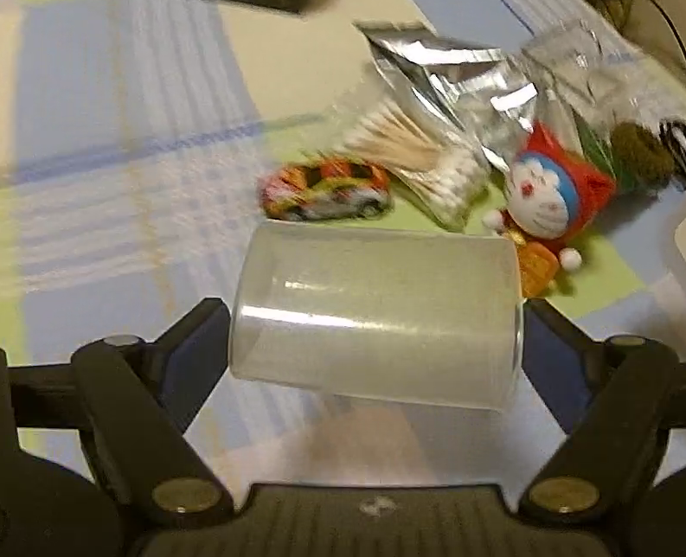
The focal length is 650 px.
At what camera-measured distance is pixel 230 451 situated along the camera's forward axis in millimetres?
245

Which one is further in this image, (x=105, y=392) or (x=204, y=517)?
(x=105, y=392)

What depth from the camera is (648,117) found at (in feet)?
1.29

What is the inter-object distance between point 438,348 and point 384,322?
0.043 ft

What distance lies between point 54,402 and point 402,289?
0.08m

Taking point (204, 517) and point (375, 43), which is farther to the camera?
point (375, 43)

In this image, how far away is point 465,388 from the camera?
0.14m

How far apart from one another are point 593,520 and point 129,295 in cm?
25.1

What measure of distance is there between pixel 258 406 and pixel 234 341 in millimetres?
119

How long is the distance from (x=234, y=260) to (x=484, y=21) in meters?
0.28

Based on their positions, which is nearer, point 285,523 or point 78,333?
point 285,523

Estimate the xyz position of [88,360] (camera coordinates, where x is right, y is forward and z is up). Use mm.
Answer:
(-40, 97, -14)

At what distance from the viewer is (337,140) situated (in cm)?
33.2

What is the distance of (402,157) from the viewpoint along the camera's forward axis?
321 mm

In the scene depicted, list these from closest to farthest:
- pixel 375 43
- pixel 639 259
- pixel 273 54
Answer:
pixel 639 259, pixel 375 43, pixel 273 54

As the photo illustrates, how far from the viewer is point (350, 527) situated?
0.06 meters

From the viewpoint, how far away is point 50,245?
0.954 feet

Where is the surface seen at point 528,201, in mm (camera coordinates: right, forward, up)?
(80, 267, 32)

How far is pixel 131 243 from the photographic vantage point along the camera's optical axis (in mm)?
297

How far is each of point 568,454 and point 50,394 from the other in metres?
0.07

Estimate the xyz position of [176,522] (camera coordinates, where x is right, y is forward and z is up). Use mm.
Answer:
(-17, 63, -26)

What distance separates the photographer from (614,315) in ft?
0.97

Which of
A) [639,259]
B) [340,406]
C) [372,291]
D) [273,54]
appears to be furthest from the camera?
[273,54]
